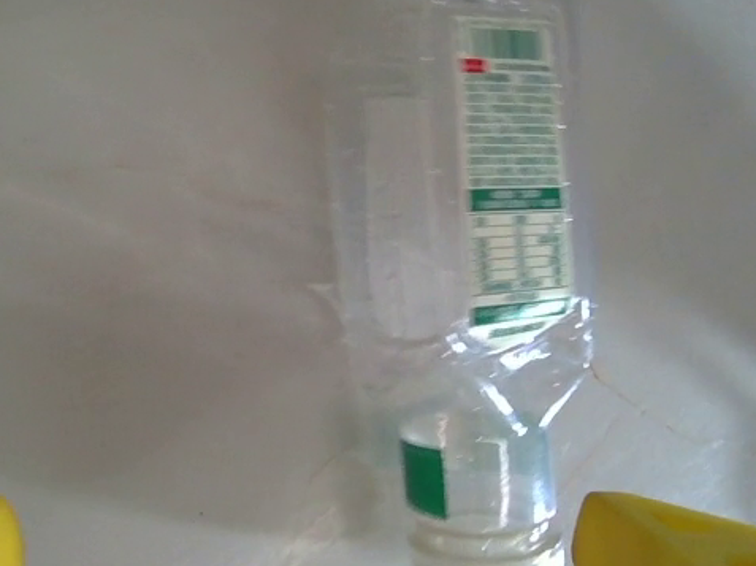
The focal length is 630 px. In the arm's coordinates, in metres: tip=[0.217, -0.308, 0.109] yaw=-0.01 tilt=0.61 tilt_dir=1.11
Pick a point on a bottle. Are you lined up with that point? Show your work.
Bottle: at (476, 314)
Where the gripper would land if lowered vertically: (206, 444)
Error right in the image ~ 0.052 m
Error up in the image ~ 0.034 m
Image right, in the arm's axes = (cos(yaw), sin(yaw)) = (cos(-0.01), sin(-0.01)) = (1.000, -0.010)
Image up, in the arm's axes = (-sin(yaw), cos(yaw)) = (0.010, 1.000)
Move = error right * image right + error up * image up = 0.052 * (1.000, -0.010) + 0.034 * (0.010, 1.000) = (0.052, 0.033) m
Target = tip + move = (0.217, -0.308) + (0.052, 0.033) = (0.269, -0.275) m
Length of the move = sqrt(0.052**2 + 0.033**2) = 0.062 m
Lined up (within 0.02 m)? 0.062 >= 0.02, so no
